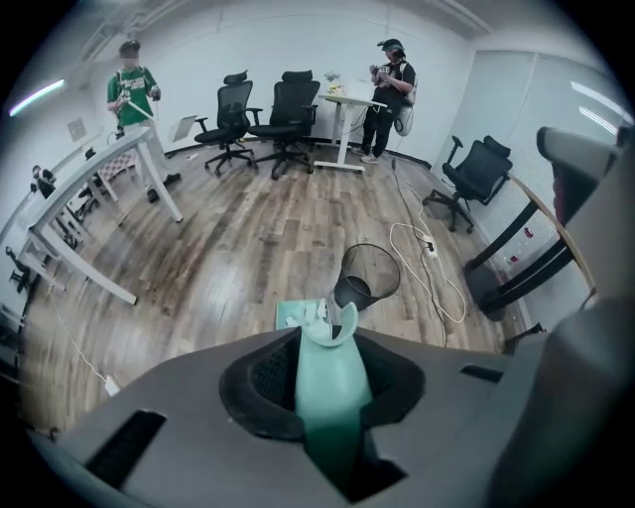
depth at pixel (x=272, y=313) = 65 centimeters
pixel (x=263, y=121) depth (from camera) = 194 centimeters
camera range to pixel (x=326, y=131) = 208 centimeters
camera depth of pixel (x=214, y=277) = 72 centimeters
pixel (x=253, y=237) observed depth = 90 centimeters
